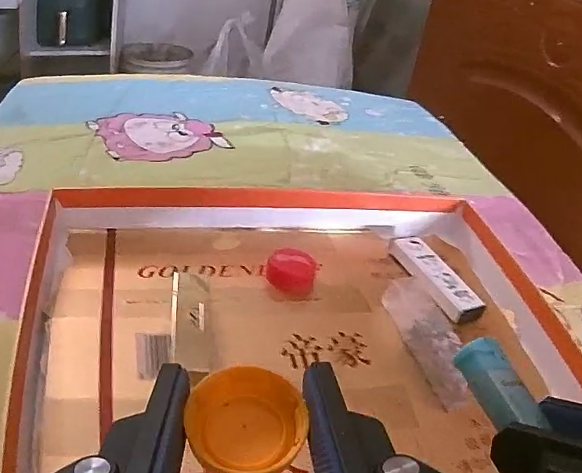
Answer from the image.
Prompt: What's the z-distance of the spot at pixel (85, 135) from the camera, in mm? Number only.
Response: 404

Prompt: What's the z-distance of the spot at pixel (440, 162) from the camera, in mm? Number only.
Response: 504

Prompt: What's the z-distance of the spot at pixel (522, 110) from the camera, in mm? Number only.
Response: 761

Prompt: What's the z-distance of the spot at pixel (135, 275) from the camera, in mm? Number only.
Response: 268

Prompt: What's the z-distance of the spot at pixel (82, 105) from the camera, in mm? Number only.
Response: 459

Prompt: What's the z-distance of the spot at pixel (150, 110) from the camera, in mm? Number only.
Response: 474

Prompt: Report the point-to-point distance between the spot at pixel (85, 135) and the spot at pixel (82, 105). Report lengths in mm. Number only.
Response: 78

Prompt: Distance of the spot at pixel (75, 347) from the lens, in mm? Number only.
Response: 213

